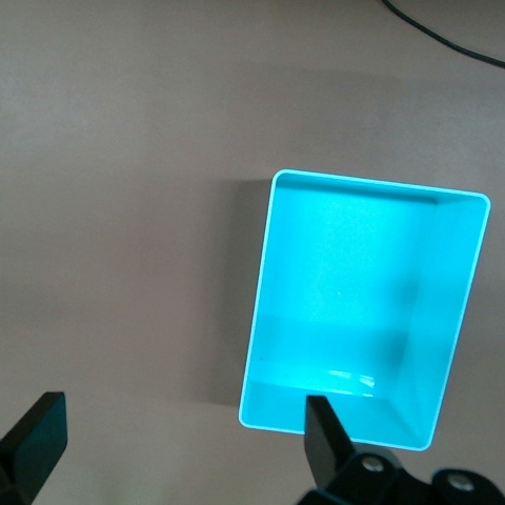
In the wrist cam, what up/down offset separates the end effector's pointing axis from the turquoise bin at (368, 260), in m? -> Up by 0.008 m
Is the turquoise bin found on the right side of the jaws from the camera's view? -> Yes
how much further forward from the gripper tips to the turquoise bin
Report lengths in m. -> 0.372 m
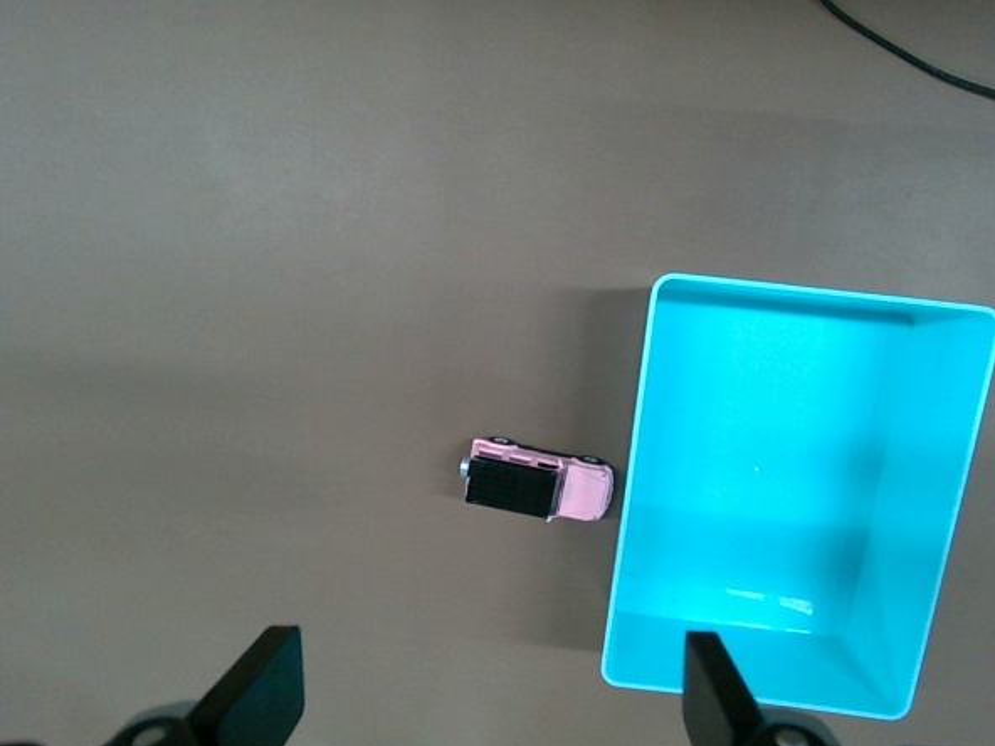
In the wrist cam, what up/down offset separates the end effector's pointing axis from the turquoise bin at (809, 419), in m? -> Up by 0.006 m
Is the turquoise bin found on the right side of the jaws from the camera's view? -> Yes
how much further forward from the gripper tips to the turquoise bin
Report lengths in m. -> 0.370 m
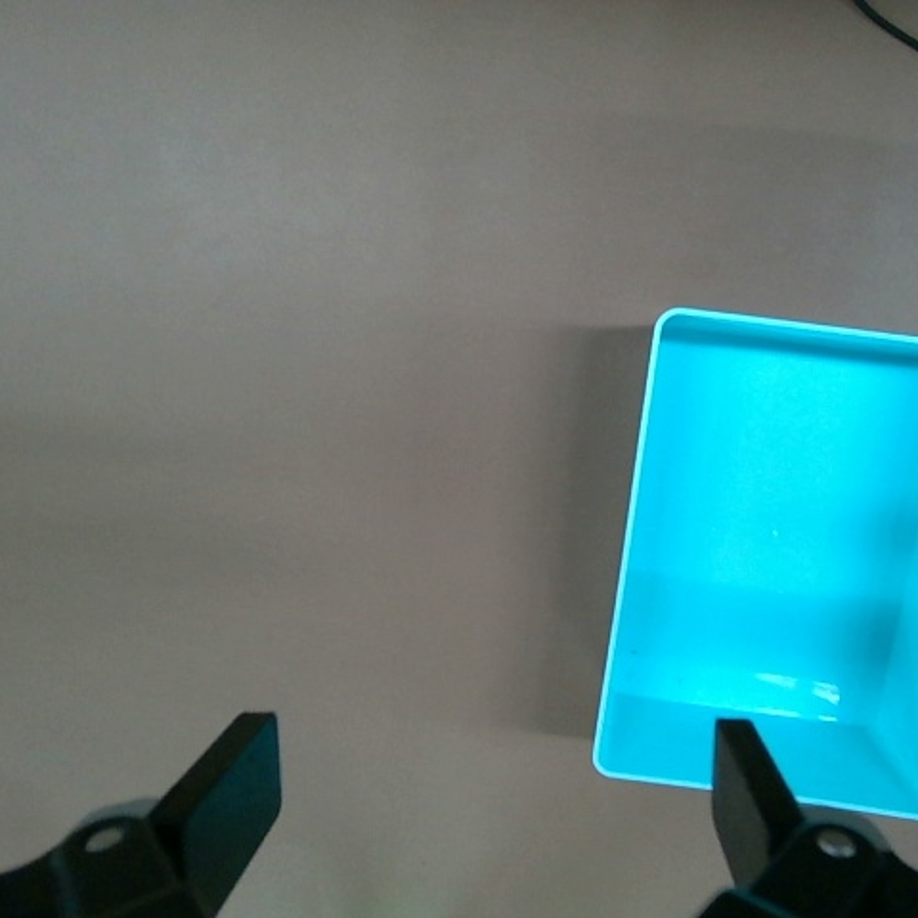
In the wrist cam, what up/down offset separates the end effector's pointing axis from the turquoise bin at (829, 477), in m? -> Up by 0.006 m
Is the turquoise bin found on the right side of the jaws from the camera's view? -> Yes
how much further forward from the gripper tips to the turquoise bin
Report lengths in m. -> 0.372 m
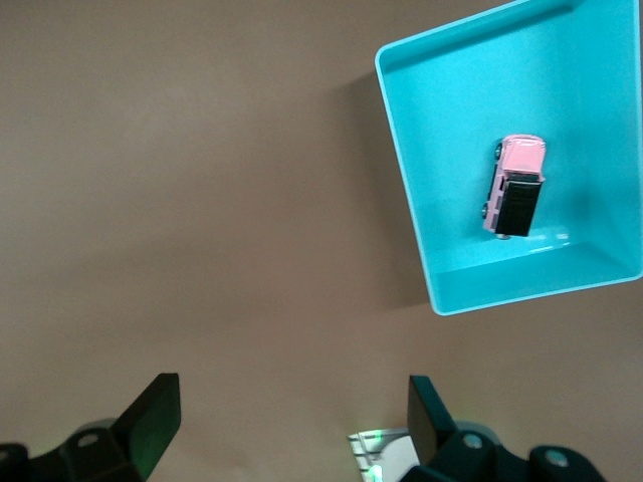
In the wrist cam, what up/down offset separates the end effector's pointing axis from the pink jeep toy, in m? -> Up by 0.068 m
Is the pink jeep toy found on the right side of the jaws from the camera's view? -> Yes
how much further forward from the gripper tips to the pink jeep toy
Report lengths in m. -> 0.291 m
